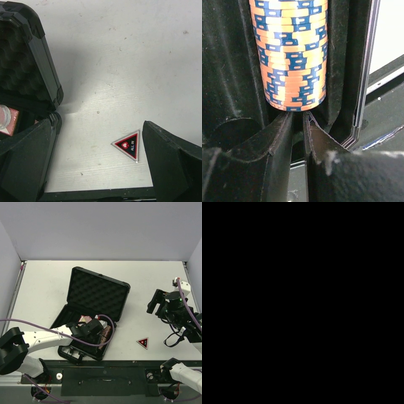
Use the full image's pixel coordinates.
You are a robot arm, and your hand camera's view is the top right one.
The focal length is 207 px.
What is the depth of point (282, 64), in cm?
10.5
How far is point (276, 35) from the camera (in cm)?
9.7
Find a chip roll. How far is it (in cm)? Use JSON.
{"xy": [292, 45], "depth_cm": 9.9}
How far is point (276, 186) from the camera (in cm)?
8.1
